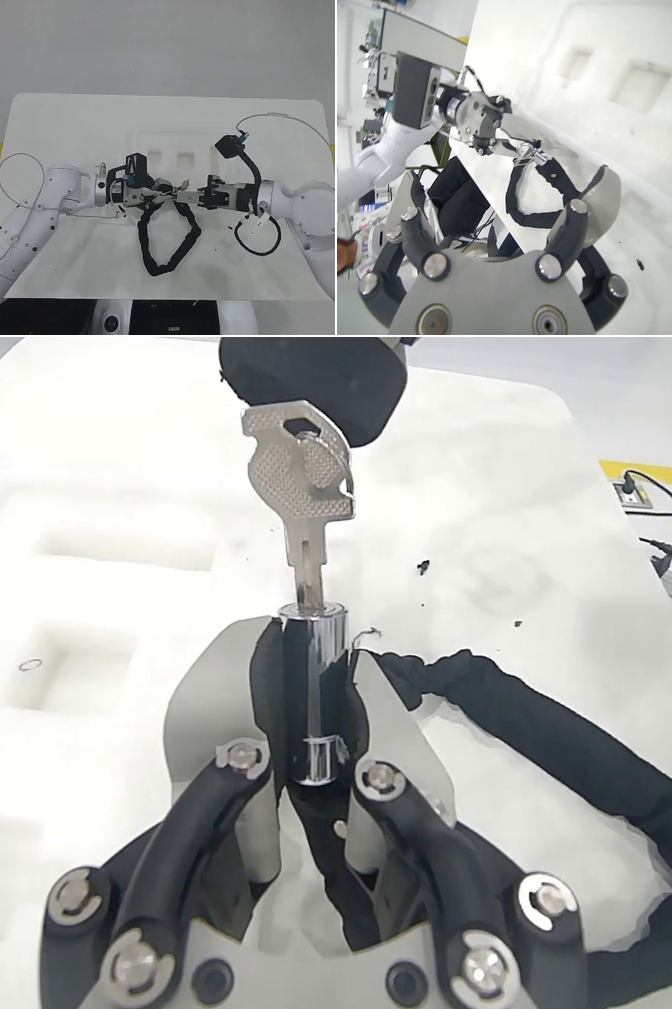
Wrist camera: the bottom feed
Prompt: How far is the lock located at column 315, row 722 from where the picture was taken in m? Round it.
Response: About 0.12 m.

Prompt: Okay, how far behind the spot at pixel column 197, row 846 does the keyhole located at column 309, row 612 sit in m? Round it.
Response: by 0.04 m

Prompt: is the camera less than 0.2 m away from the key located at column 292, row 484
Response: yes

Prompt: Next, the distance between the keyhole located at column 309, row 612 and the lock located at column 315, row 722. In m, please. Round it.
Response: My estimate is 0.03 m.

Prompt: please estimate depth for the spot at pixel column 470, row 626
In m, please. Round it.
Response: 0.30 m or so.

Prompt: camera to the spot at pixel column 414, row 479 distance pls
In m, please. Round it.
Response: About 0.38 m from the camera.

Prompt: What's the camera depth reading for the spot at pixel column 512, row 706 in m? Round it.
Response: Maybe 0.25 m.

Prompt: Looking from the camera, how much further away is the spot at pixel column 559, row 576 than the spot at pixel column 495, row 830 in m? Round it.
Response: That's about 0.12 m.

